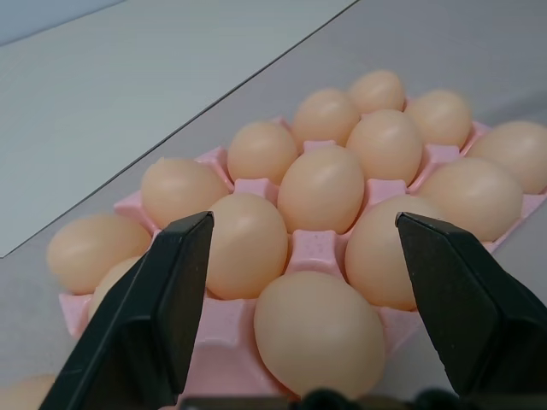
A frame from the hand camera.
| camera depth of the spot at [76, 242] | 0.13 metres |
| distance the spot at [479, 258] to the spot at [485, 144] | 0.12 metres |
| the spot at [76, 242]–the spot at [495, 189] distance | 0.17 metres |
